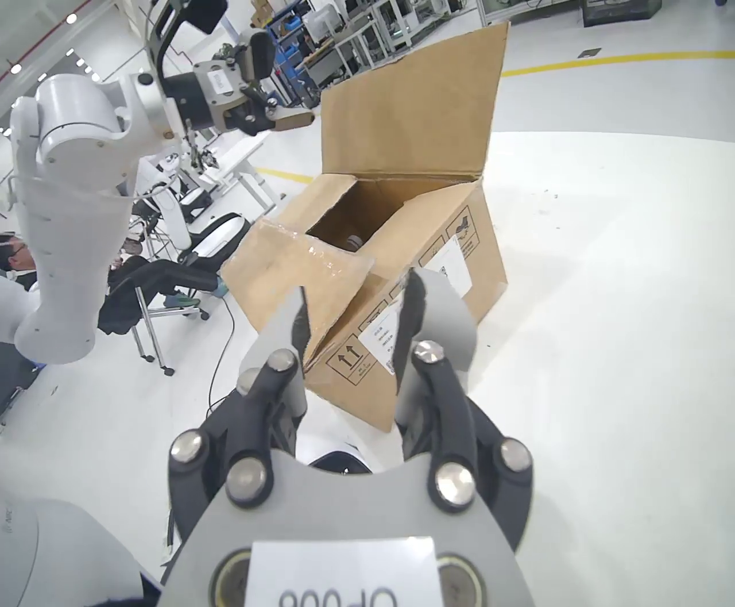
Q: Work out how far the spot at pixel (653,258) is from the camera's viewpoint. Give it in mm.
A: 269 mm
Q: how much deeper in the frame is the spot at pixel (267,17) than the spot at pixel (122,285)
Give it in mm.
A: 3161 mm
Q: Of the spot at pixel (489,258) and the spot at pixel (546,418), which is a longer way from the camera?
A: the spot at pixel (489,258)
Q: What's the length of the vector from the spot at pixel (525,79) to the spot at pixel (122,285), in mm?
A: 2970 mm
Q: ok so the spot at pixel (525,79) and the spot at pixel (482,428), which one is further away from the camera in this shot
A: the spot at pixel (525,79)
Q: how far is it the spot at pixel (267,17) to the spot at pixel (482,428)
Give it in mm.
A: 7089 mm
